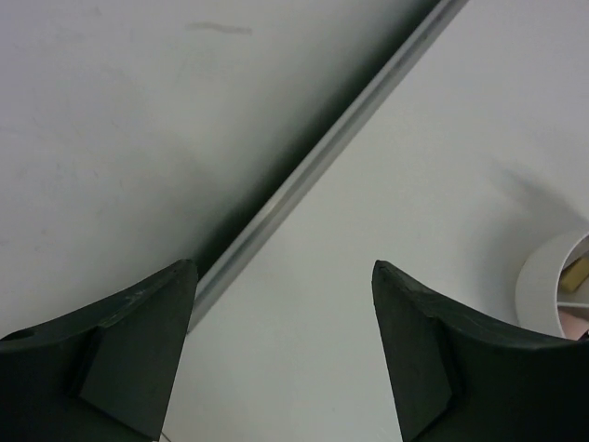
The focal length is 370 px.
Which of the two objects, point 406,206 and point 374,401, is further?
point 406,206

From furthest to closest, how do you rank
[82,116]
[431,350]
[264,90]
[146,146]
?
[264,90], [146,146], [82,116], [431,350]

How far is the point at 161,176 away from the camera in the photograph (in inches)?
12.73

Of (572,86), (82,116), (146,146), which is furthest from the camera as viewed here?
(572,86)

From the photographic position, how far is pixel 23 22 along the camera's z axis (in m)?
0.169

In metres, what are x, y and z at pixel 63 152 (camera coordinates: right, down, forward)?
(-0.146, -0.044, 0.229)

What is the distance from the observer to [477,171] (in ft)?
1.305

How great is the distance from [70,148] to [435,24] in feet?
1.462

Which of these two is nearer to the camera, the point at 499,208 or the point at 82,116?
the point at 82,116

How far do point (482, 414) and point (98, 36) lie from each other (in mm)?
238

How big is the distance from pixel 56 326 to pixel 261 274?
0.334 meters

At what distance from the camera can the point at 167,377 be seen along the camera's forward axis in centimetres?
11.8

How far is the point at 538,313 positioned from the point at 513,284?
0.063 metres

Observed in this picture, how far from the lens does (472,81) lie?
41.8 cm

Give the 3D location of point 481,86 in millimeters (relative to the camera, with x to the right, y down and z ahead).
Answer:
(215, -155, 416)

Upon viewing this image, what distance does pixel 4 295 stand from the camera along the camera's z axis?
0.268m

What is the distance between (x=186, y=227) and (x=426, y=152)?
0.287 m

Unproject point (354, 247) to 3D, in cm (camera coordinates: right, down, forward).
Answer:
(6.7, 3.0, 40.2)

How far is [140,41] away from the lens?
221mm

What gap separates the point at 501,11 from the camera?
43.0 centimetres

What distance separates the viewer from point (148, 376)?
0.102 m

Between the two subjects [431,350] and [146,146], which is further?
[146,146]

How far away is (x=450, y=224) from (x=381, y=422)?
0.219 metres
